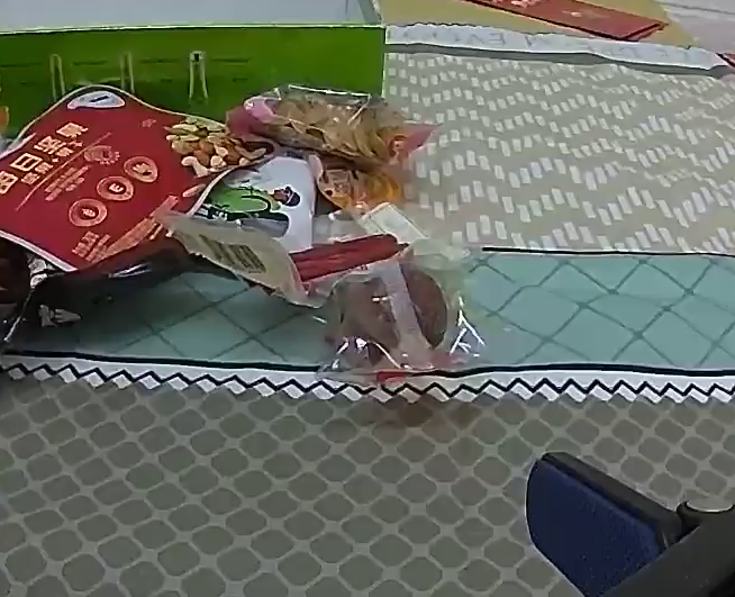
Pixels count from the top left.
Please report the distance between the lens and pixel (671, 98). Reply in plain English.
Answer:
The camera is separated from pixel (671, 98) by 53.7 centimetres.
